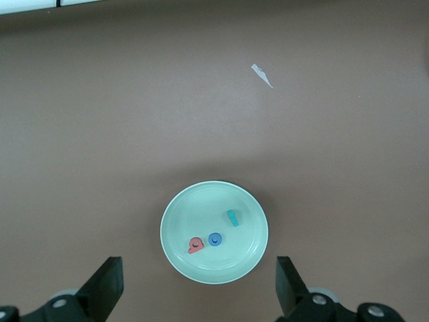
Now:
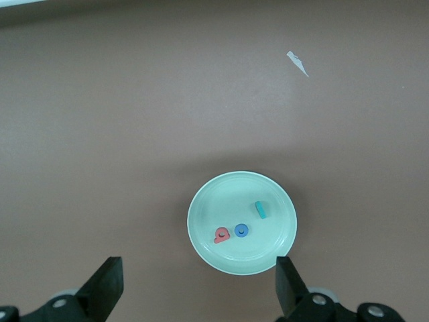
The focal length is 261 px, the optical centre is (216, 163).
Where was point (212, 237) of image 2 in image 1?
[186, 248]
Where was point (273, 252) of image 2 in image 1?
[247, 259]
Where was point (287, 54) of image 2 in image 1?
[252, 67]
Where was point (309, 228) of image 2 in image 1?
[280, 233]
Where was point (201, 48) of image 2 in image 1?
[168, 62]
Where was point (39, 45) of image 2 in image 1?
[0, 59]
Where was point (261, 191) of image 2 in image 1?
[232, 199]
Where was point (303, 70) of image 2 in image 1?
[267, 82]
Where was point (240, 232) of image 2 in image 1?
[213, 241]
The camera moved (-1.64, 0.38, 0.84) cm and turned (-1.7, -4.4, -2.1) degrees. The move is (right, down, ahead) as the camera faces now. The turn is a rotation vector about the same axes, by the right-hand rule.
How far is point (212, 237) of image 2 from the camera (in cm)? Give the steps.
Same point in image 1: (186, 248)
Lens distortion: small
Without the rotation = (186, 248) rotated by (1.7, 4.4, 2.1) degrees = (203, 238)
Shift in x = 203 - 212 = -9 px, too small to triangulate
Estimated depth ≈ 49.9 cm
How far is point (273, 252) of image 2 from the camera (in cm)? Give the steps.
Same point in image 1: (247, 259)
Lens distortion: small
Without the rotation = (247, 259) rotated by (1.7, 4.4, 2.1) degrees = (264, 253)
Shift in x = 264 - 273 = -9 px, too small to triangulate
Estimated depth ≈ 48.5 cm
